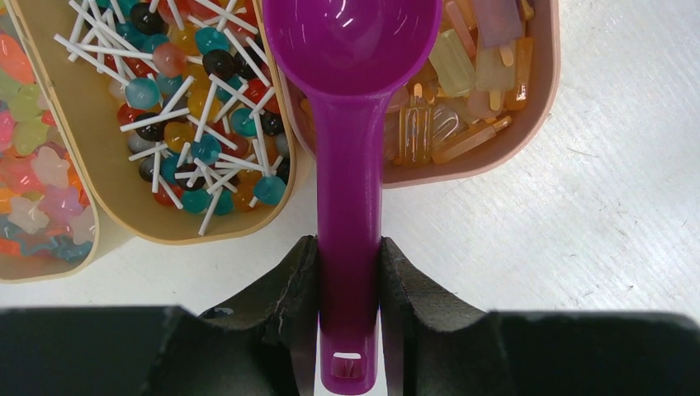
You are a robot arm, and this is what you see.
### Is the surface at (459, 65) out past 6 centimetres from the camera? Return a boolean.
true

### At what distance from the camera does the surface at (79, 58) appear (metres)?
about 0.162 metres

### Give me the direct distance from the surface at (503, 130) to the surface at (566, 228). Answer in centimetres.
about 7.3 centimetres

